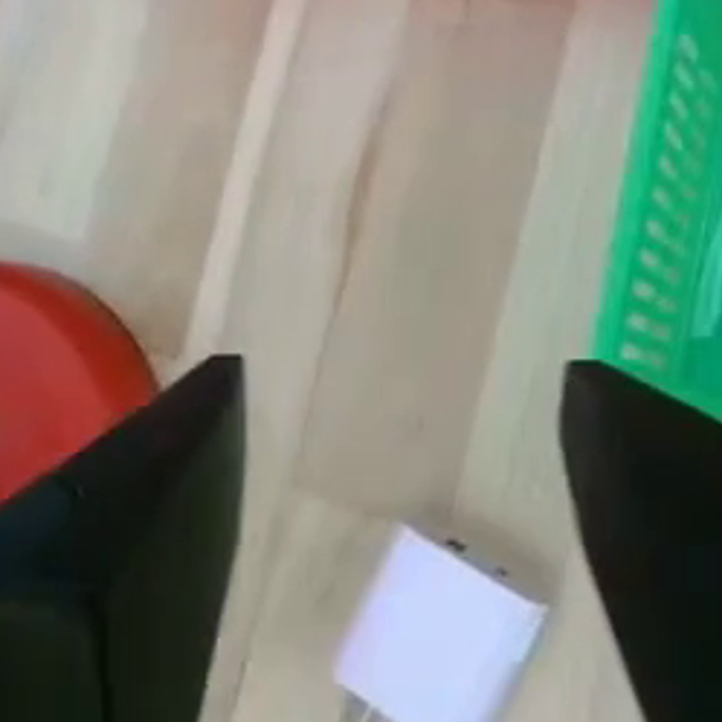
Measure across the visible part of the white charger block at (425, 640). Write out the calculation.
Real size ~ 3.7 cm
Edges: (363, 607), (508, 685)
Size in pixels = sqrt((508 - 363)**2 + (685 - 607)**2) = 165 px
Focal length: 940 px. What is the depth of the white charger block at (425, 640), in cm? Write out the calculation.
Distance = focal length * real size / size in pixels = 940 * 3.7 / 165 = 21.1 cm
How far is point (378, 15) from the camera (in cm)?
28.6
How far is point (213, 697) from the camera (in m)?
0.27
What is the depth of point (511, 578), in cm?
24.3
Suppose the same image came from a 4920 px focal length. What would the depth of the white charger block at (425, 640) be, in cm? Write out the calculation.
Distance = focal length * real size / size in pixels = 4920 * 3.7 / 165 = 110.3 cm
